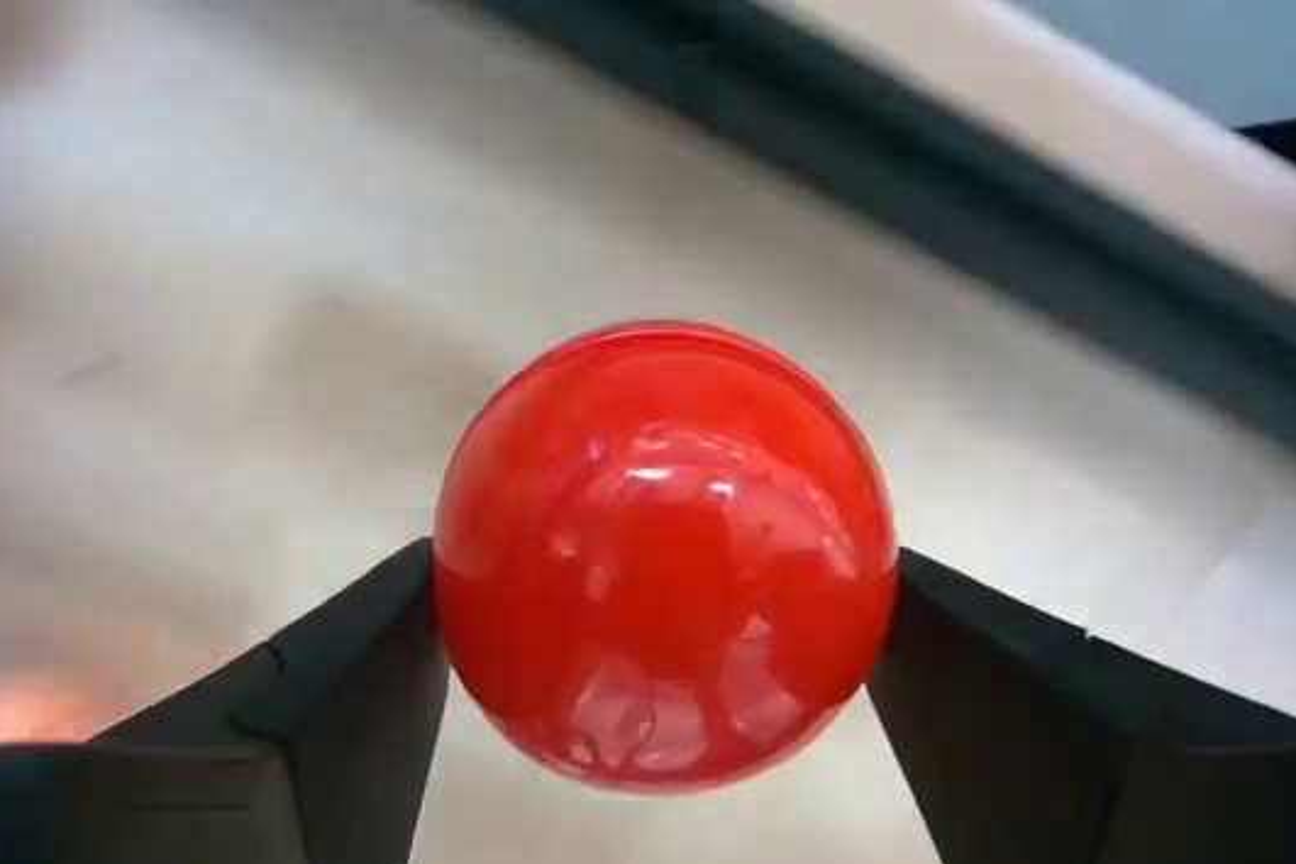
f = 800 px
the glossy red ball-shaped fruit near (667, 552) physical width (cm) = 5
